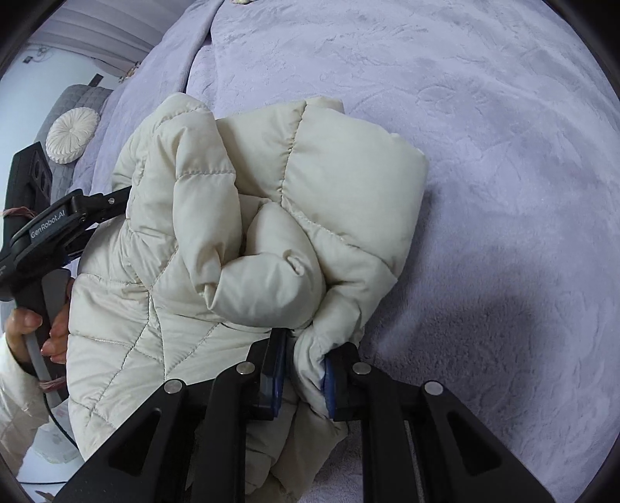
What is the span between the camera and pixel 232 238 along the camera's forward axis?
3.95 inches

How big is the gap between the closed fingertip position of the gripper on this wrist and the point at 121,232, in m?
0.14

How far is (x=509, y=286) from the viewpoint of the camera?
75 millimetres

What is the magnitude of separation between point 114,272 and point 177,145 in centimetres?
11.1

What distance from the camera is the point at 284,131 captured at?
0.346ft

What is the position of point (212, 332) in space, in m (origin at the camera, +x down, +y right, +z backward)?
(0.038, -0.050, -0.119)

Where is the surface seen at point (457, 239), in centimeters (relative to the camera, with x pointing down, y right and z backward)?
(-1.1, 6.8, -9.0)

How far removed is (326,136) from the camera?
0.10 meters

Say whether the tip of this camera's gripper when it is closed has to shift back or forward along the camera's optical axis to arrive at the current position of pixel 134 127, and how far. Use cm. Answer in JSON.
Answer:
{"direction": "forward", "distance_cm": 19.4}

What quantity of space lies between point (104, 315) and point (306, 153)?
0.602 ft

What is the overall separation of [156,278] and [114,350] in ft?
0.24

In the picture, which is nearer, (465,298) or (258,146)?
(465,298)

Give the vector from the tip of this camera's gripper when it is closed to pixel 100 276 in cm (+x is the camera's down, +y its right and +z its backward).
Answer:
(-2.6, -16.9, -1.3)

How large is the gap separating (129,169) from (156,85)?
394mm

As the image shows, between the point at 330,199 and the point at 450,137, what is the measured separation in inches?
2.76

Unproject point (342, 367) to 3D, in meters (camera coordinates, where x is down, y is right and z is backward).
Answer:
(0.037, 0.014, -0.079)

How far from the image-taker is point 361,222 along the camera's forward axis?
9.5 cm

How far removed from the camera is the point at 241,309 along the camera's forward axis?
9.1 centimetres

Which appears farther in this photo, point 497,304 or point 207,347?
point 207,347

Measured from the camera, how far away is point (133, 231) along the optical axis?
0.393 ft

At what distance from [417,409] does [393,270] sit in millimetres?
57

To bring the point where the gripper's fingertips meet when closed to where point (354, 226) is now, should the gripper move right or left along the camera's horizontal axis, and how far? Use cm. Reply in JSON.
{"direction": "right", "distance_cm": 1.9}

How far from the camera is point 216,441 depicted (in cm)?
4.5

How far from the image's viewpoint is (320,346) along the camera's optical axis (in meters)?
0.09
